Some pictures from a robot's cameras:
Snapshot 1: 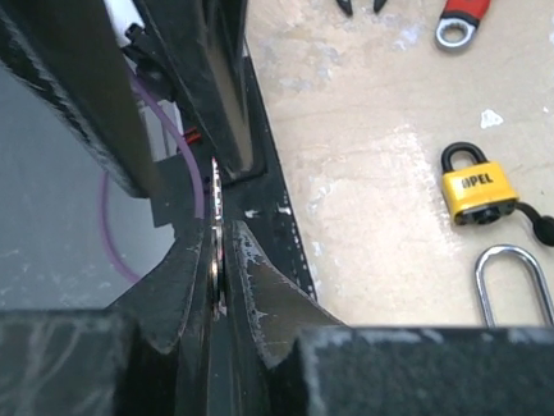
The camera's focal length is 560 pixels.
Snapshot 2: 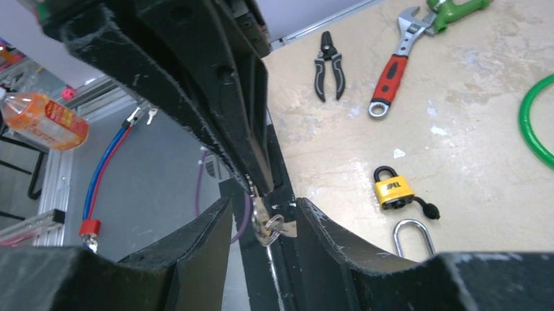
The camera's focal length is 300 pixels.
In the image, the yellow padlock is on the right.
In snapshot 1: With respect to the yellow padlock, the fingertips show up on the left side of the frame.
